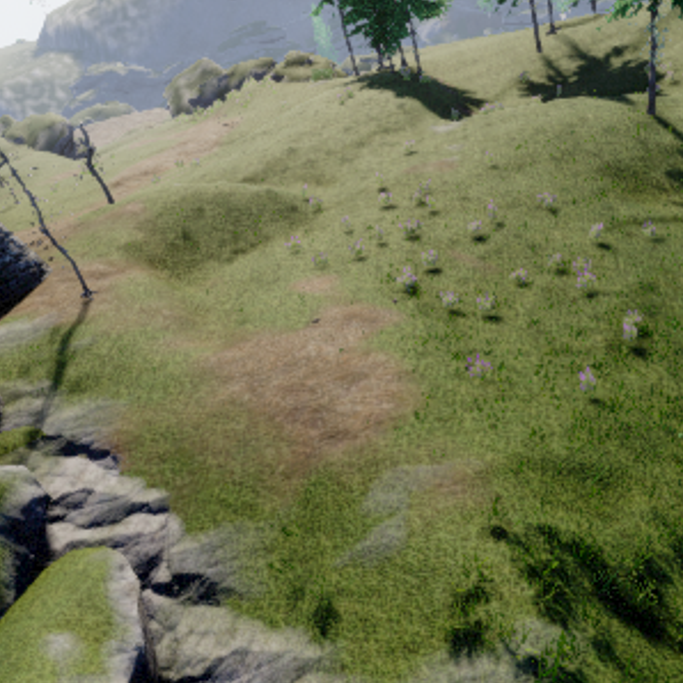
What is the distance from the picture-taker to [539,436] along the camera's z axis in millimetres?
16929

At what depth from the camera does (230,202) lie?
111 ft

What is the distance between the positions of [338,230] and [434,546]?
1900 centimetres

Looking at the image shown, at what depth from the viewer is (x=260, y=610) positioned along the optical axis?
1543 cm

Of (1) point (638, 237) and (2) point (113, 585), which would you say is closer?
(2) point (113, 585)

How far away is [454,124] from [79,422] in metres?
25.6

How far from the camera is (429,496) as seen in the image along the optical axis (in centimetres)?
1557

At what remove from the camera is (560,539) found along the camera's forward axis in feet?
47.0

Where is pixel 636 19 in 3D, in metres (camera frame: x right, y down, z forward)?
(19.05, -20.69, 49.48)

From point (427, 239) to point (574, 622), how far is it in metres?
18.2

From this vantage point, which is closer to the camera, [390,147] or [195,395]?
[195,395]

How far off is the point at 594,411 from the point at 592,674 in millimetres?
8436

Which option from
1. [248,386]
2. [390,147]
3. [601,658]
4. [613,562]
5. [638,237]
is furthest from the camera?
[390,147]

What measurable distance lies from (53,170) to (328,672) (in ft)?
199

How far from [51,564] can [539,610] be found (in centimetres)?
1212

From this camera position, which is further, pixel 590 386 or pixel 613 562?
pixel 590 386

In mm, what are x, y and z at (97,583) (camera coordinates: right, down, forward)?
(-5425, 5394, 15851)

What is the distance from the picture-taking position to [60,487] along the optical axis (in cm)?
1989

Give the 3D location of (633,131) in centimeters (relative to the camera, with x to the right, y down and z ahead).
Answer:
(1292, -918, 3345)

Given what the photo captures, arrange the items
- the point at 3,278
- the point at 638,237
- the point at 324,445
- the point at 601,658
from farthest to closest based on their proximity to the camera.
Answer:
the point at 3,278 → the point at 638,237 → the point at 324,445 → the point at 601,658

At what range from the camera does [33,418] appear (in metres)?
22.4

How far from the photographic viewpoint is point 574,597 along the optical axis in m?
13.1

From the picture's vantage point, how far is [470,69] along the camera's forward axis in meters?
51.5
